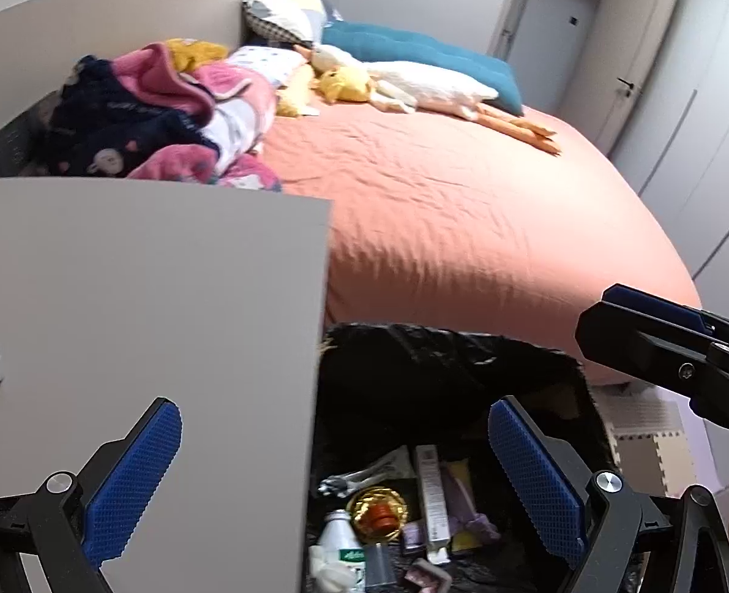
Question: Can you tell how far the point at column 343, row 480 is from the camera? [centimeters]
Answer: approximately 41.6 centimeters

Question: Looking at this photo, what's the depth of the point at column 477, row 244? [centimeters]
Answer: approximately 86.5 centimeters

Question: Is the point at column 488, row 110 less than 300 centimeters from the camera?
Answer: yes

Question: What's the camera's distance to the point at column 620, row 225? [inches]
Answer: approximately 45.2 inches

